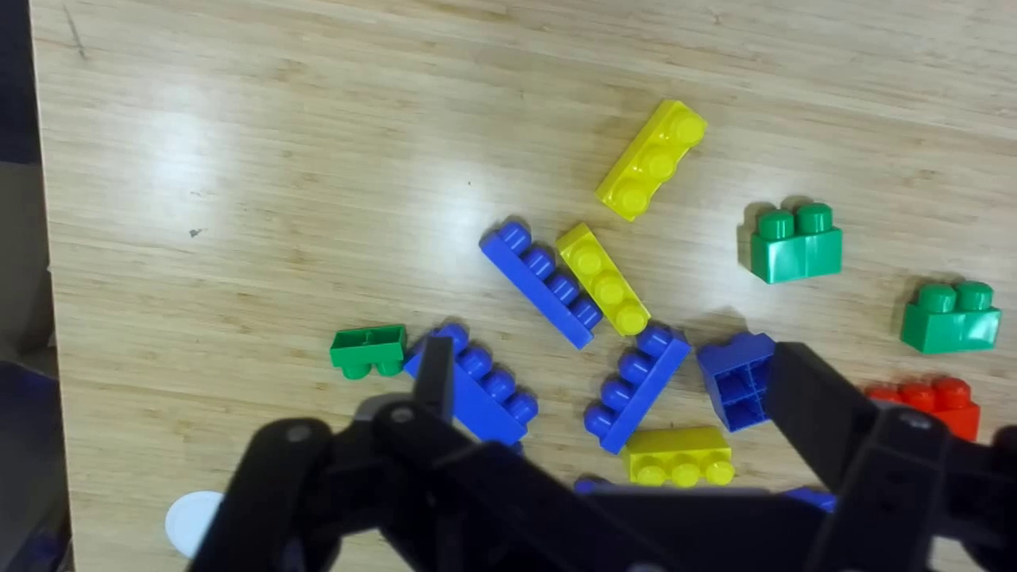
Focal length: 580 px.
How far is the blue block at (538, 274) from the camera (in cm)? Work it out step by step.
Actual size ≈ 12.4 cm
Edges: (495, 230), (592, 329)
Size in pixels = sqrt((592 - 495)^2 + (329 - 230)^2) = 139 px
Distance from the camera = focal length * actual size / size in pixels = 580 * 12.4 / 139 = 51.7 cm
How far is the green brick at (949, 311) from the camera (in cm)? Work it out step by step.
Actual size ≈ 6.4 cm
Edges: (948, 284), (952, 352)
Size in pixels = sqrt((952 - 948)^2 + (352 - 284)^2) = 68 px
Distance from the camera = focal length * actual size / size in pixels = 580 * 6.4 / 68 = 54.6 cm
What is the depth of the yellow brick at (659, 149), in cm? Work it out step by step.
Actual size ≈ 9.4 cm
Edges: (614, 210), (690, 109)
Size in pixels = sqrt((690 - 614)^2 + (210 - 109)^2) = 126 px
Distance from the camera = focal length * actual size / size in pixels = 580 * 9.4 / 126 = 43.3 cm
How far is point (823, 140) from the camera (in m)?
0.494
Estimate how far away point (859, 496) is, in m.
0.086
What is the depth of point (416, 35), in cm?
45.7
